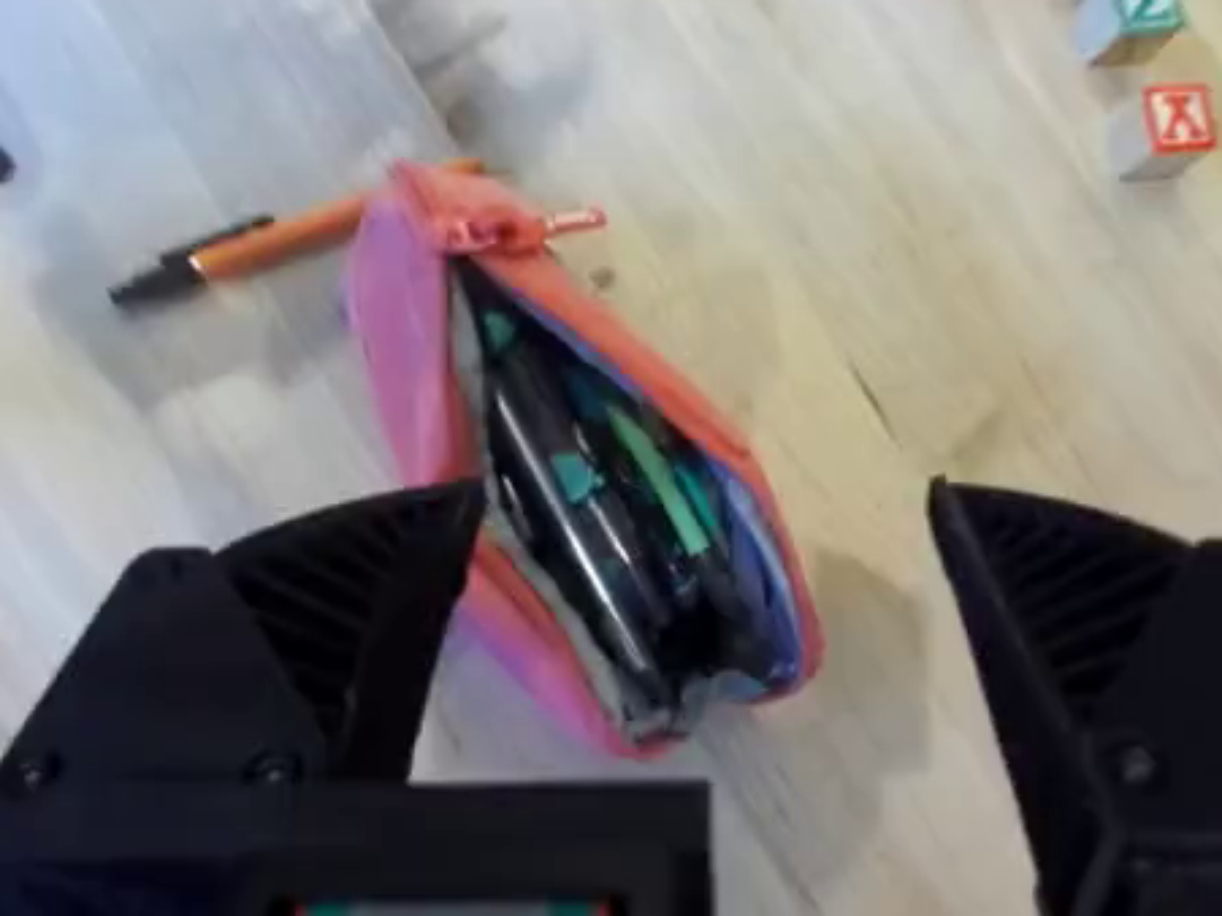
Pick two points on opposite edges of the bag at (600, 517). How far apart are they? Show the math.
Physical size ≈ 20.9 cm
Edges: (441, 169), (694, 721)
Size in pixels = √((694 - 441)² + (721 - 169)²) = 607 px
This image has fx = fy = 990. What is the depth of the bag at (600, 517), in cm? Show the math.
Distance from the camera = focal length · physical size / size in pixels = 990 · 20.9 / 607 = 34.1 cm
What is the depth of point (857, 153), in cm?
42.5
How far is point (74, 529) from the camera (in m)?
0.366
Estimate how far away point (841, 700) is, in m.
0.393
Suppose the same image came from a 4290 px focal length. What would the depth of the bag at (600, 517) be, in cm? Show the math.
Distance from the camera = focal length · physical size / size in pixels = 4290 · 20.9 / 607 = 147.7 cm
